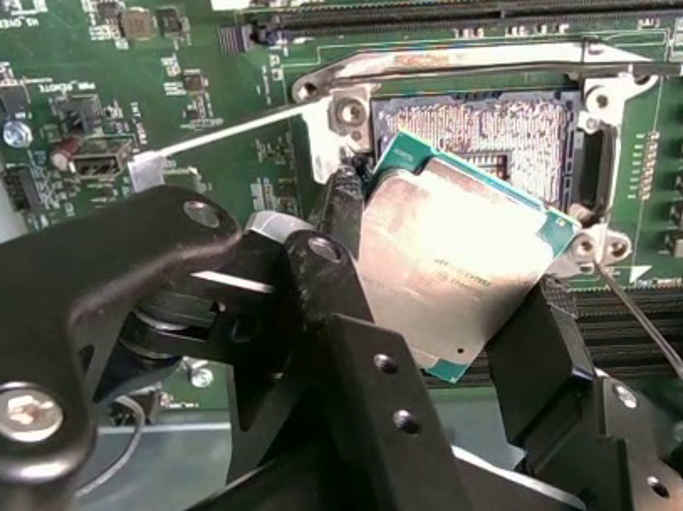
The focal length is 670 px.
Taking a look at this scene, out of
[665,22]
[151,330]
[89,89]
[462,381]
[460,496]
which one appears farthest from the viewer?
[462,381]

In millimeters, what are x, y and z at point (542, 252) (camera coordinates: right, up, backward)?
(44, 1, -141)

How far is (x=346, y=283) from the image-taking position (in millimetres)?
112

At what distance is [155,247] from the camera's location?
0.098m

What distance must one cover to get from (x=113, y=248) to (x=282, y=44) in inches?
4.35

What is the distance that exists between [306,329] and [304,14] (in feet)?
0.362

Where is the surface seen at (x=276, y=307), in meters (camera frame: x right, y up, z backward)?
(-0.011, -0.009, -0.115)

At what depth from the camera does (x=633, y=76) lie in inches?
7.18

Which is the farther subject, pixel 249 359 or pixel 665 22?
pixel 665 22

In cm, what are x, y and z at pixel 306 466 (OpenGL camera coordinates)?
(-0.4, -2.5, -7.7)

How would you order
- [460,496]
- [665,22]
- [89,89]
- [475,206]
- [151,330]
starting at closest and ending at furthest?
[460,496] → [151,330] → [475,206] → [665,22] → [89,89]

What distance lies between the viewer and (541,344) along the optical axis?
133 millimetres

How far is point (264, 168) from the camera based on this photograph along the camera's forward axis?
0.206 m

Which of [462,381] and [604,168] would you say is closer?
[604,168]

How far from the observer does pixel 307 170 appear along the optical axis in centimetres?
20.5

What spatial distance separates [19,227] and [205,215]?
158mm

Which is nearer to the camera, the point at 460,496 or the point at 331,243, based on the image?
the point at 460,496

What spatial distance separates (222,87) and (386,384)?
0.438ft

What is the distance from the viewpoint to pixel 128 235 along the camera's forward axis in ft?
0.320

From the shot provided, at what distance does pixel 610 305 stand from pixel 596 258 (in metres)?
0.023

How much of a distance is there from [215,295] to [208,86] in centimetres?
10.2

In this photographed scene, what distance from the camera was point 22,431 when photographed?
0.208 ft

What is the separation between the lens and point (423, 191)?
0.139m
